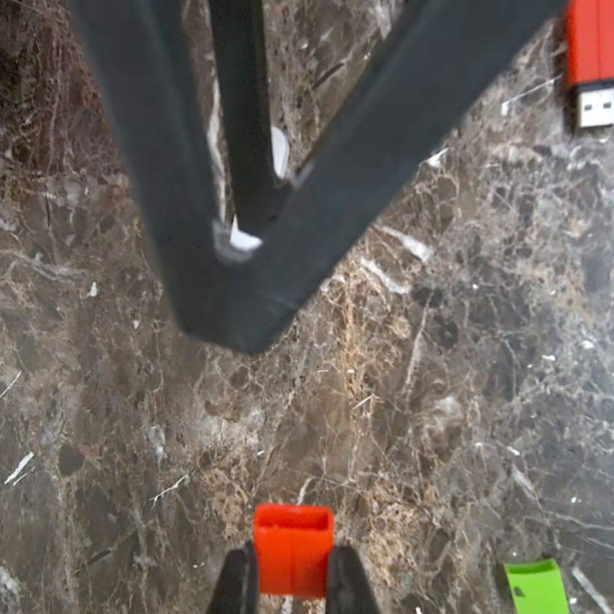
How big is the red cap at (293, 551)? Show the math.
Actual size ≈ 1.6 cm
Endpoints: (255, 549), (330, 553)
Apparent size = √((330 - 255)² + (553 - 549)²) = 75 px
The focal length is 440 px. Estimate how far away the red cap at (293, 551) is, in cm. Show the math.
Distance = focal length × actual size / apparent size = 440 × 1.6 / 75 = 9.4 cm
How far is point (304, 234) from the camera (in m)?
0.055
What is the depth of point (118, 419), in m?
0.225
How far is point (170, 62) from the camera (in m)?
0.047
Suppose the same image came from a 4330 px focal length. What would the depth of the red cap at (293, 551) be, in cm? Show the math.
Distance = focal length × actual size / apparent size = 4330 × 1.6 / 75 = 92.4 cm
